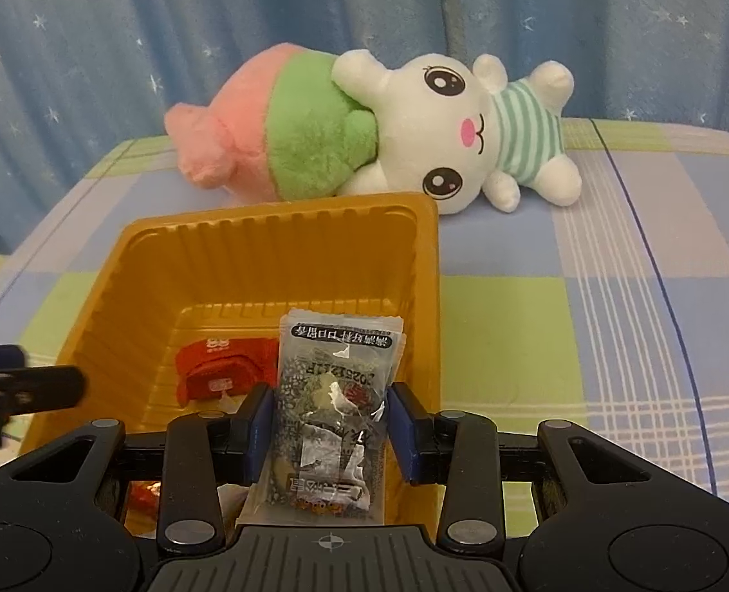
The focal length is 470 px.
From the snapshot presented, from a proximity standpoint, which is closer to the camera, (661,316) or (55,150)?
(661,316)

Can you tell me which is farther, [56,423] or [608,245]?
[608,245]

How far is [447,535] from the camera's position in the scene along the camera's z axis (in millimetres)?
60

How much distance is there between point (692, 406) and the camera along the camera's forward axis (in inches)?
8.91

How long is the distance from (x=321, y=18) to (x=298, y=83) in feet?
1.001

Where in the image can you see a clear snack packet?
(335, 412)

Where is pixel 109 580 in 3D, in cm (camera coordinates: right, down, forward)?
(-2.9, 3.5, 4.4)

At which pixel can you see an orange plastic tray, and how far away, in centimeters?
(428, 284), 23.5 centimeters

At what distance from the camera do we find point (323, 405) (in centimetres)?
13.8

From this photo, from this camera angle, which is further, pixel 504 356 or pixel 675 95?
pixel 675 95

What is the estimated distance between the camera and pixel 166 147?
22.34 inches

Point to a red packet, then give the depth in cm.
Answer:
(219, 370), 27.0 cm

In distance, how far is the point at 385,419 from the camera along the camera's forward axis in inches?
5.32

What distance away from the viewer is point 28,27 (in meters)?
0.520

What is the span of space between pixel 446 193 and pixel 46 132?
73.4 cm

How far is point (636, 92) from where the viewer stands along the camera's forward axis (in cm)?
45.4

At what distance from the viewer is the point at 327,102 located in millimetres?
332

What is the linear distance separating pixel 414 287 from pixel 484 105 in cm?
17.1

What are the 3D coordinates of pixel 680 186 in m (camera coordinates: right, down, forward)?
(0.281, -0.092, 0.351)

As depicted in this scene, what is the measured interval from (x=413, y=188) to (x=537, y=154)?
0.104 m

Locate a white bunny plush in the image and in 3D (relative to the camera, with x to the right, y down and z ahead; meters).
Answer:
[461, 129], at (0.069, -0.115, 0.319)
